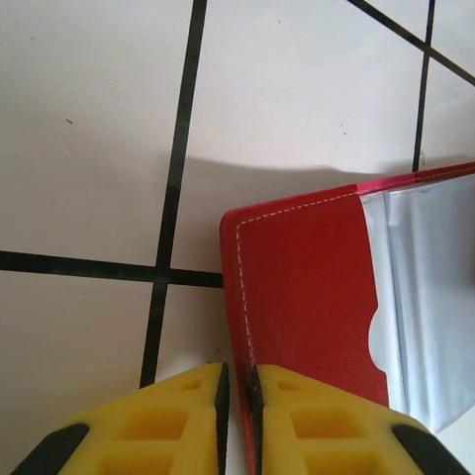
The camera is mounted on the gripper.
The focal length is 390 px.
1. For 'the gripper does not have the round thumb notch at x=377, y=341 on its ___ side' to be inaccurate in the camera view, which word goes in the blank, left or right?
Right
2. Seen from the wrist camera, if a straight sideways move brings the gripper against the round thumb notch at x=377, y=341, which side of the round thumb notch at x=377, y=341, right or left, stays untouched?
Right
